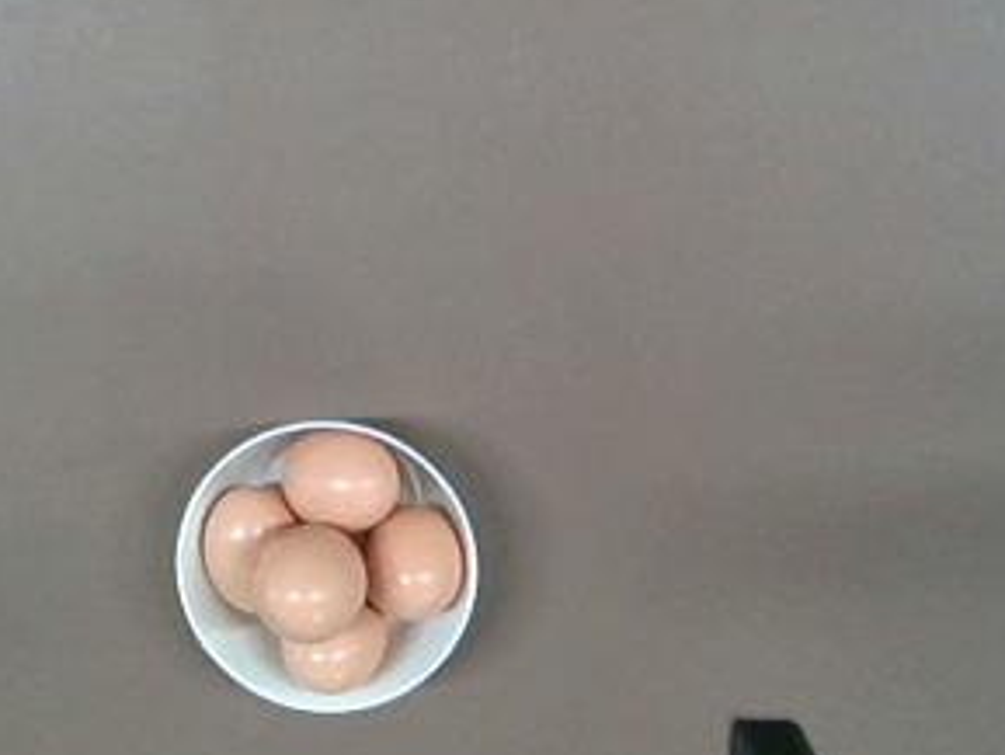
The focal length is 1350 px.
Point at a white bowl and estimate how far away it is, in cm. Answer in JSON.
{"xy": [241, 648], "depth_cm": 54.0}
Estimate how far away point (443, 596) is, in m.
0.518
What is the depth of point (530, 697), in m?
0.578
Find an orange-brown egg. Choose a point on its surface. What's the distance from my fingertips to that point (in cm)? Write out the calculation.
Where the fingertips would meet: pixel (344, 746), depth ≈ 16.4 cm
Orange-brown egg: pixel (412, 547), depth ≈ 51.8 cm
Forward = object depth - fingertip depth = 51.8 - 16.4 = 35.4 cm
Right of the fingertips ≈ 0.3 cm
Down from the fingertips ≈ 5.2 cm
Distance = √(forward² + right² + down²) = √(35.4² + 0.3² + 5.2²) = 35.8 cm
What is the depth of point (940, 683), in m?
0.569
